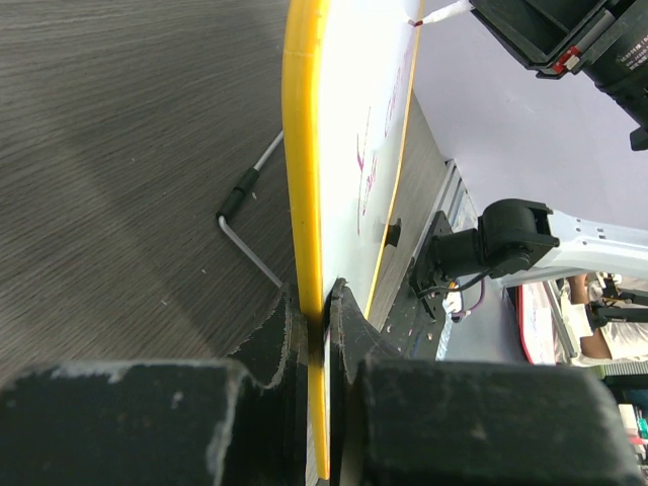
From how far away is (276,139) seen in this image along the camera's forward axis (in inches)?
13.66

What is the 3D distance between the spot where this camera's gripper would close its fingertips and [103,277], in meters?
0.12

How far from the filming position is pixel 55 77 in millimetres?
206

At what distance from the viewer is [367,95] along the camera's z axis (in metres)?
0.14

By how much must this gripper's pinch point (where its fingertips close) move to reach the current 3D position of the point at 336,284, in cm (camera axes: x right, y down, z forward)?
(0.7, -0.5, -0.9)

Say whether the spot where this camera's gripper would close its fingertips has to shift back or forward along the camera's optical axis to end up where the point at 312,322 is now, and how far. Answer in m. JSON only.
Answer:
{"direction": "back", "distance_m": 0.030}

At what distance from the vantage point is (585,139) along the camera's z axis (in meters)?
0.68

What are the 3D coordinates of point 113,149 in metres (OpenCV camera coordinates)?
(-0.119, -0.054, 0.223)

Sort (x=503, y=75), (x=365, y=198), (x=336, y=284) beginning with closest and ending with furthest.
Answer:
(x=336, y=284)
(x=365, y=198)
(x=503, y=75)

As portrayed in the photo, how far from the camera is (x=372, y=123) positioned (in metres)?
0.17

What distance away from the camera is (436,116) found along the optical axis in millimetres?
752

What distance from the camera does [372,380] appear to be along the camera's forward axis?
0.04 meters

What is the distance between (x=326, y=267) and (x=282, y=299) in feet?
0.06

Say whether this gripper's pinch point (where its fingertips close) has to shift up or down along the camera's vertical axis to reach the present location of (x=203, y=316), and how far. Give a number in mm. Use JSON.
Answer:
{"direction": "down", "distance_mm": 25}

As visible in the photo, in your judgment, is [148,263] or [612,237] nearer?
[148,263]

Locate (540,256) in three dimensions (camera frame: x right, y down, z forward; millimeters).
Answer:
(261, 14, 480)

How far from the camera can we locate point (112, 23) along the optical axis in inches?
9.52

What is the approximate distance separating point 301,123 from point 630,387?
1.82 metres

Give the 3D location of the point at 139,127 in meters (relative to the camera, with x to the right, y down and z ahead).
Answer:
(-0.113, -0.072, 0.240)

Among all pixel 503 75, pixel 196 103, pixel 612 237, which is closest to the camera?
pixel 196 103

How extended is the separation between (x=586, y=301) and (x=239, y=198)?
1.39m

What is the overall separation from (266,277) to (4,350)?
16.2cm

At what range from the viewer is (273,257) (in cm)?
30.7

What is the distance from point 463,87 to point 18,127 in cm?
69.1

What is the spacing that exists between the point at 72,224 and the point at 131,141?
6.4 cm

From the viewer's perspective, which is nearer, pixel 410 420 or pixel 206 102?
pixel 410 420

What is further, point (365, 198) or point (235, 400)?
point (365, 198)
